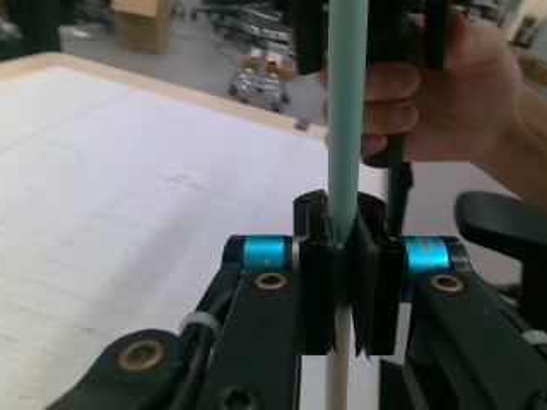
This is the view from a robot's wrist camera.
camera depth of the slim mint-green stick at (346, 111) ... 7.9 centimetres
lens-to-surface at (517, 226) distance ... 30.7 centimetres
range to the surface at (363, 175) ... 46.7 centimetres
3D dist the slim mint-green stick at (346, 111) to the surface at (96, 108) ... 47.1 centimetres
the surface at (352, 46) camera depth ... 7.3 centimetres
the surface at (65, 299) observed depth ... 24.5 centimetres
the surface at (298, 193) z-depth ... 40.1 centimetres
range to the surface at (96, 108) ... 47.5 centimetres
